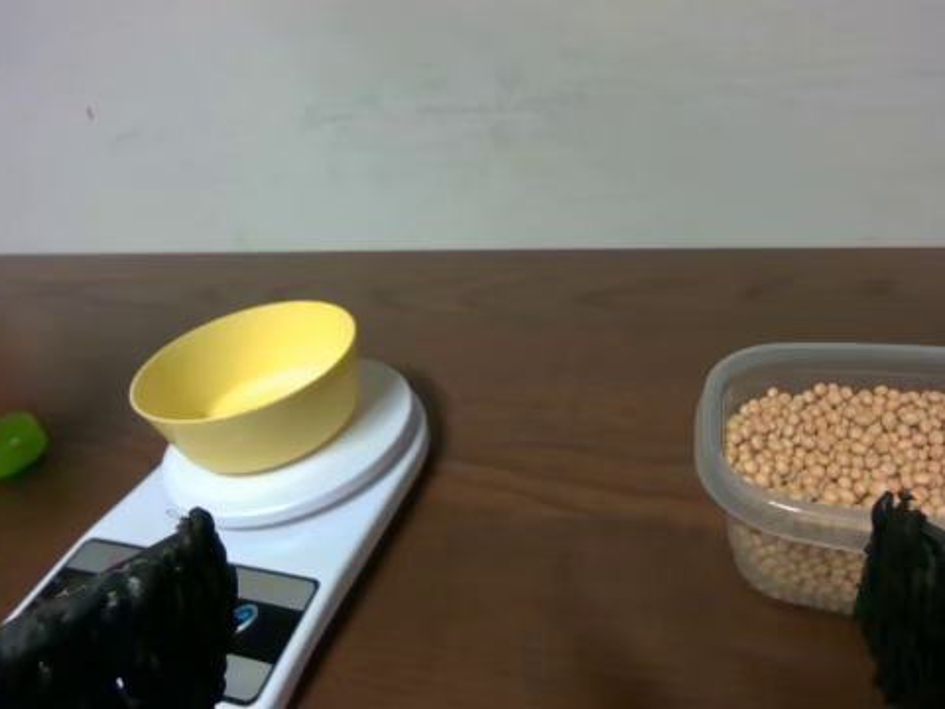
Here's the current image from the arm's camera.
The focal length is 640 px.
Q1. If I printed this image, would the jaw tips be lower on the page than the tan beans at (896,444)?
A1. yes

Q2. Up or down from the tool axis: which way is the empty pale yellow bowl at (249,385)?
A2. down

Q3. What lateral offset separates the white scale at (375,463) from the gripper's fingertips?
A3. left: 8.3 centimeters

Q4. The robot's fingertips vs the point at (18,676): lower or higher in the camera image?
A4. higher

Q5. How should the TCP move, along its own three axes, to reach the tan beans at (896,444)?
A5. right: 15.1 centimeters, down: 7.6 centimeters, forward: 15.7 centimeters

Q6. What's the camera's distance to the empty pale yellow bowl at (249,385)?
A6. 38.3 centimeters

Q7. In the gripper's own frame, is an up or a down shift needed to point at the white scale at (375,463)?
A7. down

